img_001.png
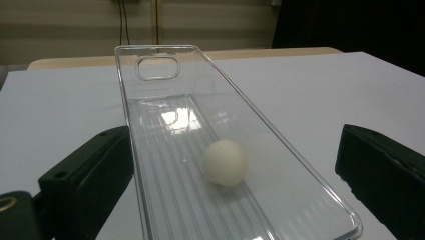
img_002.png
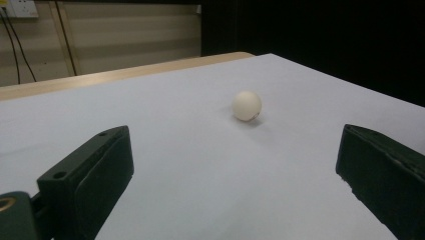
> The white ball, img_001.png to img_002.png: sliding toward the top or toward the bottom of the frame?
Toward the top.
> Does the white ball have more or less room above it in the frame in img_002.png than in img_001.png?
Less.
